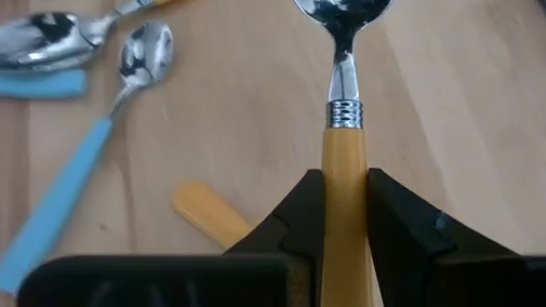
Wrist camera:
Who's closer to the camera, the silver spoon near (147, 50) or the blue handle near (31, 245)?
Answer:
the blue handle
